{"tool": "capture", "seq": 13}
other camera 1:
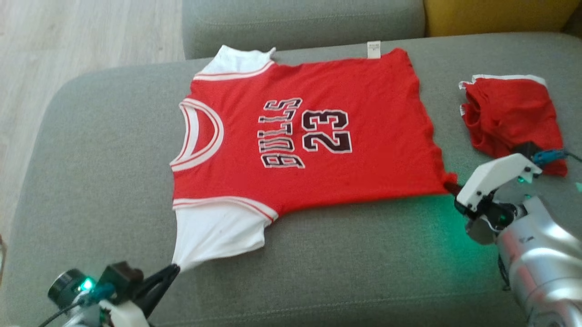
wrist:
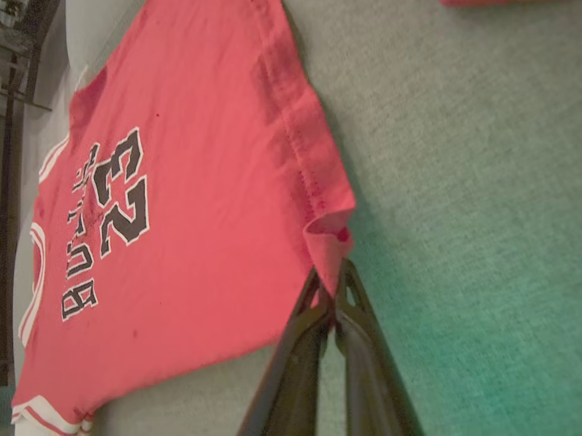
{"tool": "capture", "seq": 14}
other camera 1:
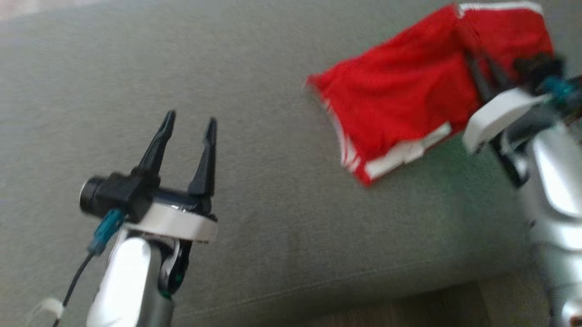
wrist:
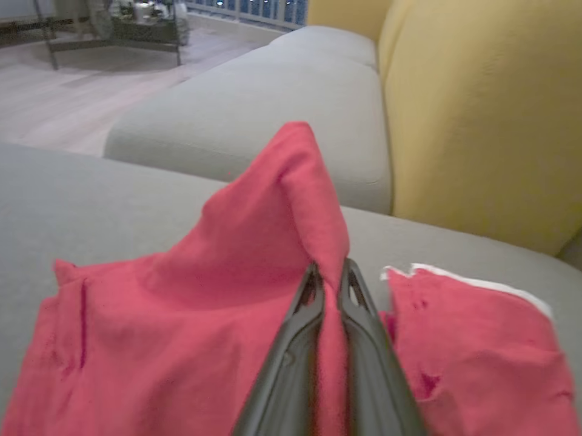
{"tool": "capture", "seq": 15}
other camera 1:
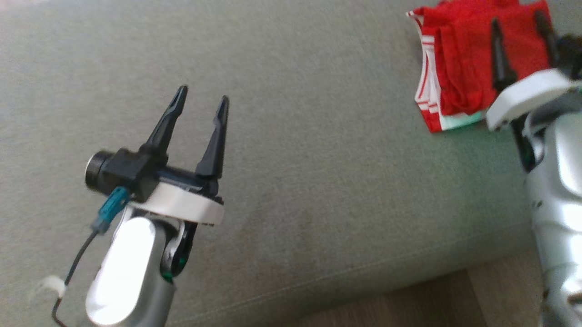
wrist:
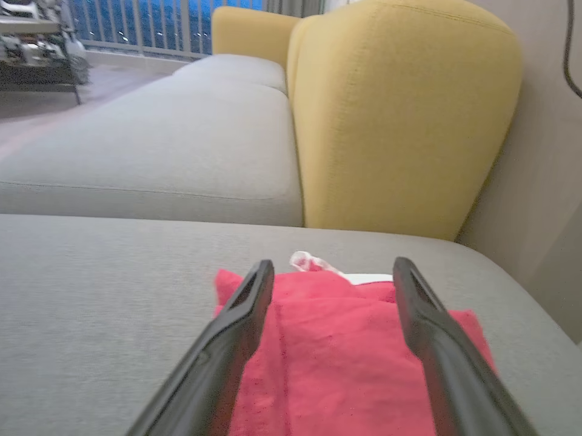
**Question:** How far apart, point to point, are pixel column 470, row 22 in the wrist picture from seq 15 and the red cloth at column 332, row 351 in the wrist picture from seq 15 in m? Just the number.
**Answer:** 0.483

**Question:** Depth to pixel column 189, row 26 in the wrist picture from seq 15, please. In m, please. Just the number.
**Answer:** 3.163

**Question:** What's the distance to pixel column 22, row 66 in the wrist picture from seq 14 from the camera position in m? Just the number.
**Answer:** 1.750

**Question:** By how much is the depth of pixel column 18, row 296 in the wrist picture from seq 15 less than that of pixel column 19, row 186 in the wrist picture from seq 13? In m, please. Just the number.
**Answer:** 1.807

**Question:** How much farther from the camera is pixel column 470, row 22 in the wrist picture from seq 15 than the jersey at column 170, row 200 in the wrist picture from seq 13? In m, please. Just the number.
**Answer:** 0.195

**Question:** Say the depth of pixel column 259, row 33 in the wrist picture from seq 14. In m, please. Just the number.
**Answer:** 3.122

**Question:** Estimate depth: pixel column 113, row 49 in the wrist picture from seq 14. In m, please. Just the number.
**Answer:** 2.194

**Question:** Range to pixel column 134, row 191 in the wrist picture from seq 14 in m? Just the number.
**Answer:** 0.359

